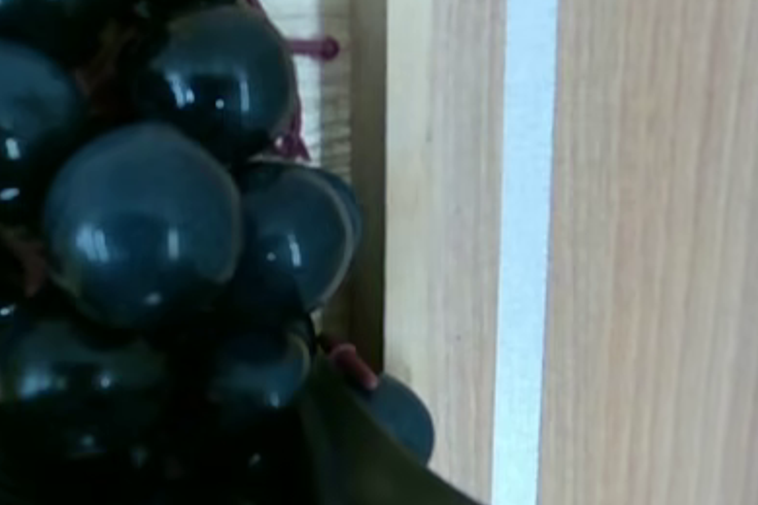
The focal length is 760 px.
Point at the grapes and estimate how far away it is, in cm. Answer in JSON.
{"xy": [117, 202], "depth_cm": 7.2}
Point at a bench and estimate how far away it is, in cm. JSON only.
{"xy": [700, 195], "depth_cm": 17.1}
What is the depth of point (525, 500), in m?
0.174
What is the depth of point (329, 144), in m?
0.135
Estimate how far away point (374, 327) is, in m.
0.133
